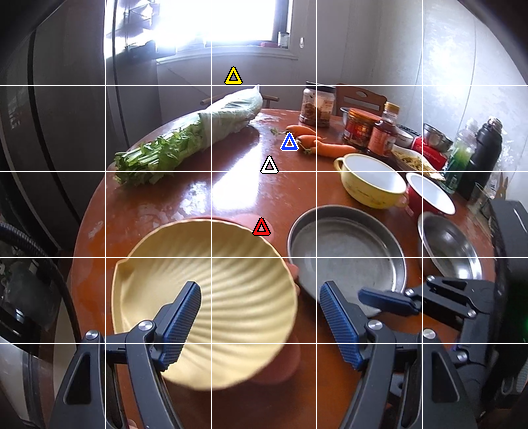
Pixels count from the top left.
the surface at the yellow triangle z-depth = 1029 millimetres
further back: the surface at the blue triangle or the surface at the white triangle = The surface at the blue triangle
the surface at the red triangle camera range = 201 millimetres
